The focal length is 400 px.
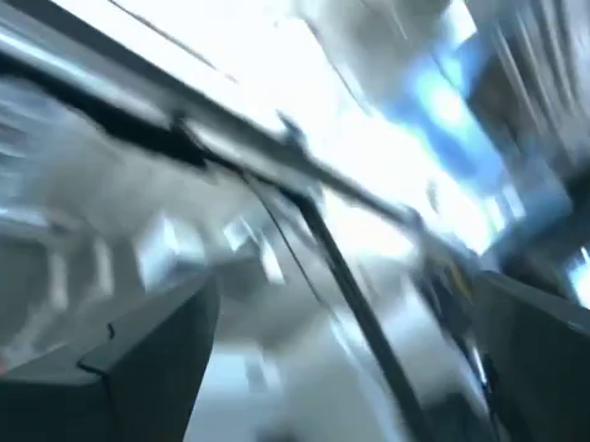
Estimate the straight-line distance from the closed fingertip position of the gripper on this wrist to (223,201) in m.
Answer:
1.76

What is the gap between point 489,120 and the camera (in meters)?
2.07

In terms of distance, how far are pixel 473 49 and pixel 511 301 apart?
217.9cm

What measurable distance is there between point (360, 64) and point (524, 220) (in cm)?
139.9

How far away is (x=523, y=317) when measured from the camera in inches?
3.27

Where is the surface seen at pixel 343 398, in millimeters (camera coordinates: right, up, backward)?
(226, -821, -1826)

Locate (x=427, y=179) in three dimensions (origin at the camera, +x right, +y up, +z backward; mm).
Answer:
(741, 230, -2187)

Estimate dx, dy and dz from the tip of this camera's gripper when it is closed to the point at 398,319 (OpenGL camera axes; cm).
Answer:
(51.1, -48.3, -188.4)

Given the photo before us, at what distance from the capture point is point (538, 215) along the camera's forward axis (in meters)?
2.33

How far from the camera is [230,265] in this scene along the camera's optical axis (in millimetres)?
1910

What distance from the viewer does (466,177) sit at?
2.17m

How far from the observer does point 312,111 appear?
1732 mm

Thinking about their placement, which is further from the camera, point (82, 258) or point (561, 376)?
point (82, 258)

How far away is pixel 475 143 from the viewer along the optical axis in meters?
2.11

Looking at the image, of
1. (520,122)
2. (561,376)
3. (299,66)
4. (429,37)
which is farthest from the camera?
(520,122)

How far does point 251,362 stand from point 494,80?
6.159 feet

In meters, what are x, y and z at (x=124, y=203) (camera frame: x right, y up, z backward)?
(-0.756, 0.080, -1.830)

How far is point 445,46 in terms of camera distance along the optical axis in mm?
1881

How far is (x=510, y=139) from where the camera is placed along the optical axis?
2128 millimetres

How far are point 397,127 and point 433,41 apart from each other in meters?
0.43

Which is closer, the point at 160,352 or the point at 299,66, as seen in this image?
the point at 160,352

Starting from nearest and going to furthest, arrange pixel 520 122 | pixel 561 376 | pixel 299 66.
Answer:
pixel 561 376
pixel 299 66
pixel 520 122

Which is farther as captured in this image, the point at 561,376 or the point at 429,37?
the point at 429,37

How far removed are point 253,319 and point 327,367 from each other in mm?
422

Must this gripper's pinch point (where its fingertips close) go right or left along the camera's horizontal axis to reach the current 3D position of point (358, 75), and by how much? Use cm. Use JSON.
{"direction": "right", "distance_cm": 28.5}

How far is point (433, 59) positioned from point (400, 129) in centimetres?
36.7

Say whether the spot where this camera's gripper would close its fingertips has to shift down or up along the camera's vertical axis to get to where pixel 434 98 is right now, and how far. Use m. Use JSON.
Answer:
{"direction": "up", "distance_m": 0.640}
